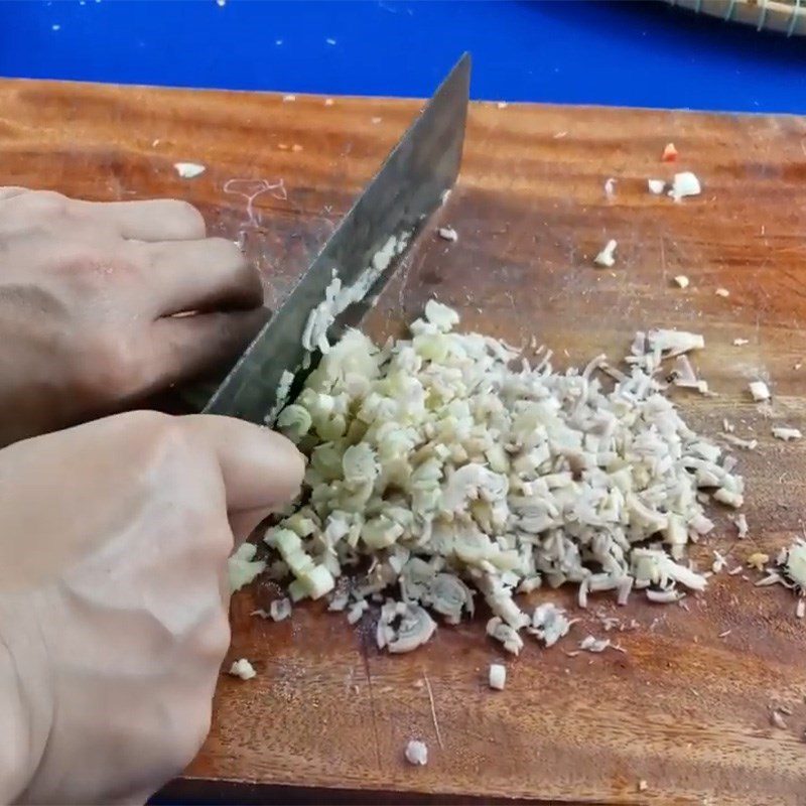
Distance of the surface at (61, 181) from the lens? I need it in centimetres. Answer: 61.8
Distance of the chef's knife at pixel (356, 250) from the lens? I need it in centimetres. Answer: 54.9
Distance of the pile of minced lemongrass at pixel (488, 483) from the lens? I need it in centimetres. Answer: 51.9
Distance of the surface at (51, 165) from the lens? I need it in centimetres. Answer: 62.2
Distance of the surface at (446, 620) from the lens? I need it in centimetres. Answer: 51.5
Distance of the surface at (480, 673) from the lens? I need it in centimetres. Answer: 50.5
